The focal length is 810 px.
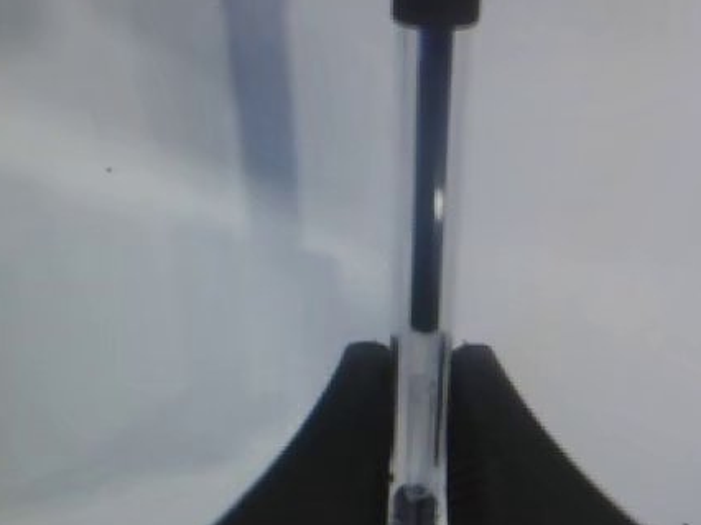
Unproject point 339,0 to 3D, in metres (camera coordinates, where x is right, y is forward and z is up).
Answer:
(-0.002, 0.142, 0.047)

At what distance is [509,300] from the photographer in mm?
168

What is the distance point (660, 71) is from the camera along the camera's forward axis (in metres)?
0.15

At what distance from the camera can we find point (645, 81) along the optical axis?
14.9 cm

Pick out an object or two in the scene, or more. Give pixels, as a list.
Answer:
- pen (423, 234)

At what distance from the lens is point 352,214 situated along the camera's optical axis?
15.9 centimetres

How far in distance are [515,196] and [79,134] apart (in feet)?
0.27

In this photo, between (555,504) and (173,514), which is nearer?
(555,504)

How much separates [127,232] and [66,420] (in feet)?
0.15

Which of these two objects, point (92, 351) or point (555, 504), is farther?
point (92, 351)

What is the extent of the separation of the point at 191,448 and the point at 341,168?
7.0 centimetres

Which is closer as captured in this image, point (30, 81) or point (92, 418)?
point (30, 81)

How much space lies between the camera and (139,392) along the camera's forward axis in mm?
174

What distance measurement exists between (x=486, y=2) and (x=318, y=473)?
93mm

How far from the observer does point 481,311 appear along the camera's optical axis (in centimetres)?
16.9

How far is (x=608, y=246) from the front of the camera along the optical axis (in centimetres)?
16.4

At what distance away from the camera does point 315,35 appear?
0.473 ft

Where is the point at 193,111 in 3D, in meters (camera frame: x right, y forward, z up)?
(-0.029, 0.149, 0.028)
